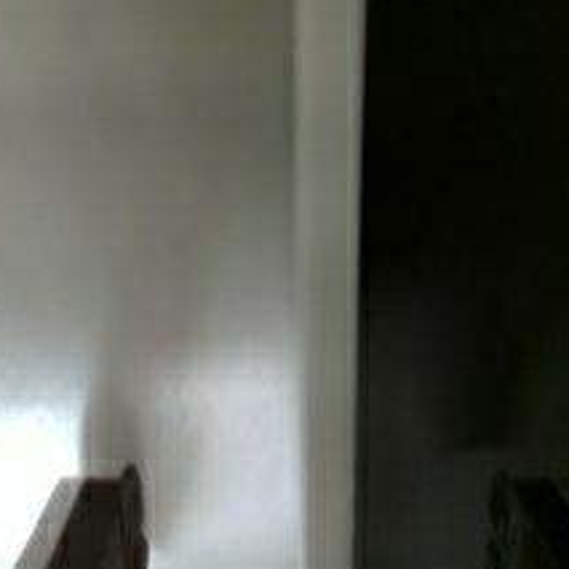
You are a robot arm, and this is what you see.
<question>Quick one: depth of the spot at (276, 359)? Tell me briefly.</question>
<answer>3.2 in from the camera.</answer>
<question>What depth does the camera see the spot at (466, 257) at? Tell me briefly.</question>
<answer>Depth: 3.3 in.</answer>
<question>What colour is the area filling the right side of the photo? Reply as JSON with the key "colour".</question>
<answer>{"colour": "black"}</answer>
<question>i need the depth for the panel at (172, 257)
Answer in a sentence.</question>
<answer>The camera is 3.1 in from the panel at (172, 257).</answer>
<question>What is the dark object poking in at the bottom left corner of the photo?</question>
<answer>It looks like one of the gripper's own fingers.</answer>
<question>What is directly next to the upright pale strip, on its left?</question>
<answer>A shiny grey surface</answer>
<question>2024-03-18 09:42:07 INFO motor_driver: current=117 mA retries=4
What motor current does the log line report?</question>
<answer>The log line reports a motor current of 117 mA.</answer>
